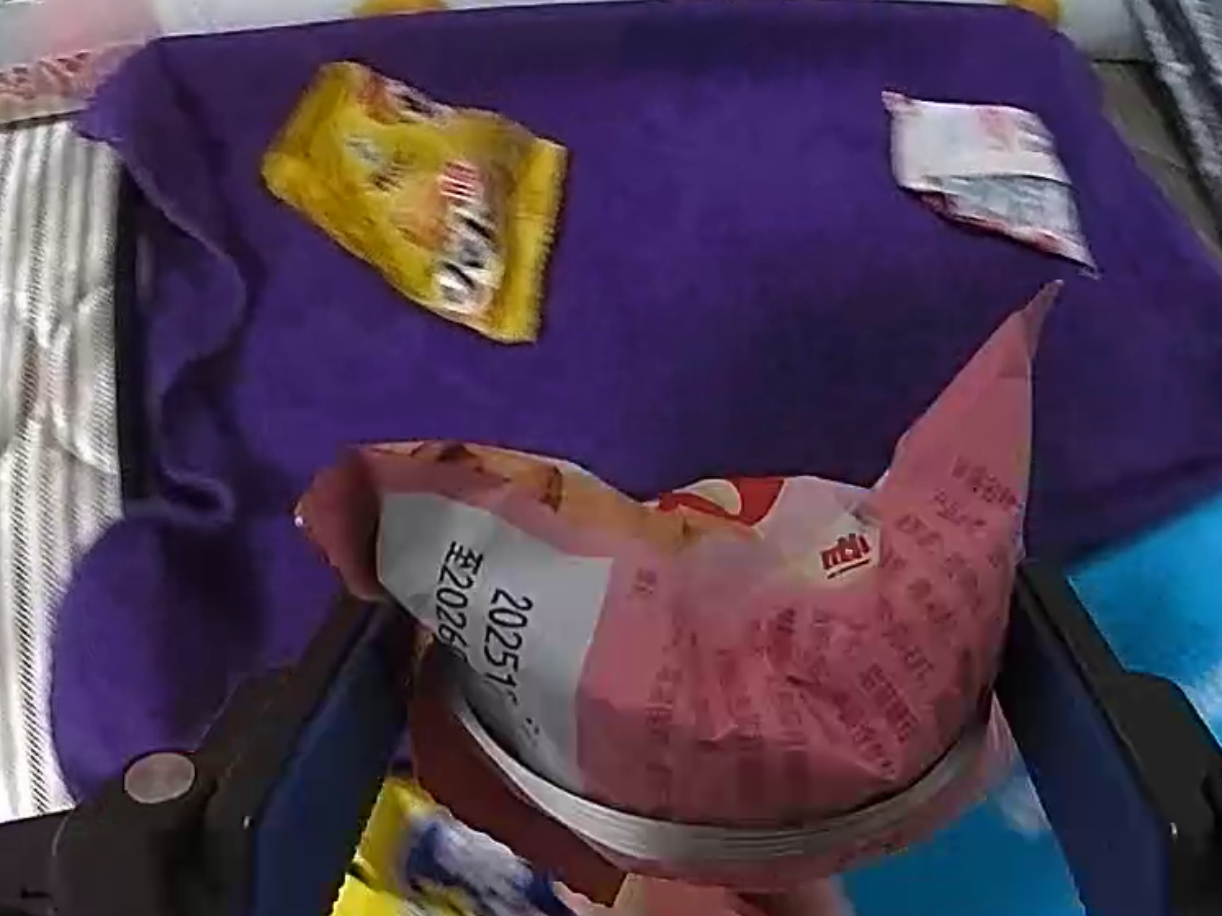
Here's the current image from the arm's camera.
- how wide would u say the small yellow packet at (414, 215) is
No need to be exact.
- 5 centimeters
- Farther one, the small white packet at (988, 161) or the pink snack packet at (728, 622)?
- The small white packet
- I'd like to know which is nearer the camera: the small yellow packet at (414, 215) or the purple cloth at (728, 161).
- The small yellow packet
